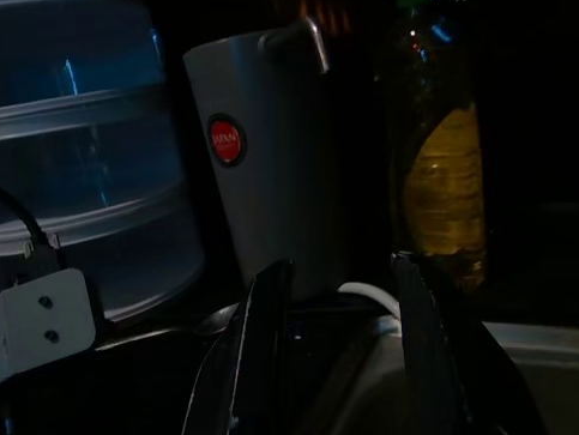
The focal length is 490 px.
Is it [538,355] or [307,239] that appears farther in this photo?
[307,239]

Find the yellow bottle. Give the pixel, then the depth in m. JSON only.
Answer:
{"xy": [442, 182], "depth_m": 0.401}

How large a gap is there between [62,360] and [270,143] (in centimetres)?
22.0

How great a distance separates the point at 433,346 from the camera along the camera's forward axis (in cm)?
8.0

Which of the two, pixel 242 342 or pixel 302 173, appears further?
pixel 302 173

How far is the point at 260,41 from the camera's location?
1.215 feet

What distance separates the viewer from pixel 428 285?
8.9cm

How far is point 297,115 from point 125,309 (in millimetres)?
238

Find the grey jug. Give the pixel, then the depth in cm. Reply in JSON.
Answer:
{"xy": [269, 159], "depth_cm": 40.1}

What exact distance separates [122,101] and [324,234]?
21.4cm

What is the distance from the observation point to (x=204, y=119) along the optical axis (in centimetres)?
42.3

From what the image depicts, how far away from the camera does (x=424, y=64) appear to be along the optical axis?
1.211 feet

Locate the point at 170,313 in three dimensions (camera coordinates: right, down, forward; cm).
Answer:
(-11.2, 9.1, 46.6)

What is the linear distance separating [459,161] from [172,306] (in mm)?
300

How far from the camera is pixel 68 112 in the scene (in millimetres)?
406

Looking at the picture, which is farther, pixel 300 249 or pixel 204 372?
pixel 300 249

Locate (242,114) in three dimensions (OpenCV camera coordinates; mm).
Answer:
(-38, -85, 393)

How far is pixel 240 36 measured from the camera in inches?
14.74

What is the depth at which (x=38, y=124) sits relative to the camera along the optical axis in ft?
1.315
